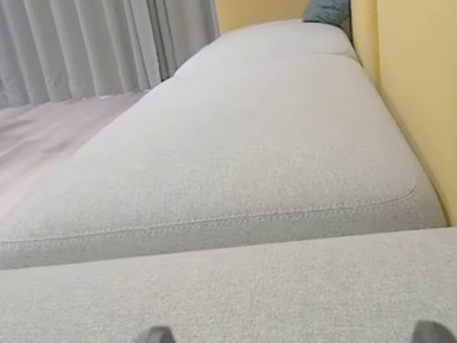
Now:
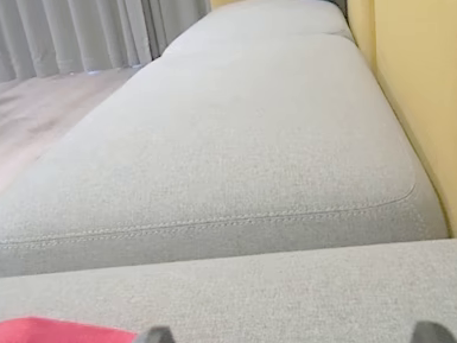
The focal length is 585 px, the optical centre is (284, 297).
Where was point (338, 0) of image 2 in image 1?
[343, 24]
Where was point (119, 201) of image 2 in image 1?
[135, 201]
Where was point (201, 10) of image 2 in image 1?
[210, 35]
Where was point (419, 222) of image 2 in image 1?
[420, 218]
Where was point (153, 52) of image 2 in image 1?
[163, 75]
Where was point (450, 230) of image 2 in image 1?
[449, 223]
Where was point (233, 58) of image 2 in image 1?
[242, 76]
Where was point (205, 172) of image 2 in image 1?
[217, 175]
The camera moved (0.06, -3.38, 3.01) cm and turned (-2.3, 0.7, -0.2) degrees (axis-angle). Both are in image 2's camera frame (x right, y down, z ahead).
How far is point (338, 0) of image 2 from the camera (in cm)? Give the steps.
Same point in image 1: (343, 24)
Lens distortion: small
With the camera's turn undone = (343, 24) rotated by (2.3, -0.7, 0.2) degrees = (338, -5)
Disparity in y = -5 - 0 = -5 px, too small to triangulate
Depth ≈ 219.6 cm
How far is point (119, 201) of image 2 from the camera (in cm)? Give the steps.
Same point in image 1: (135, 201)
Lens distortion: small
With the camera's turn undone = (135, 201) rotated by (2.3, -0.7, 0.2) degrees = (127, 176)
Disparity in y = 176 - 201 = -25 px
Pixels from centre = 176 - 297 = -121 px
Depth = (focal length × move down - pixels from centre × move ahead) / disparity = (585 × (-3.38) - (-121) × 3.01) / (-25) = (-1977.3 - (-364.21)) / (-25) = -1613.09 / (-25) = 64.5 cm
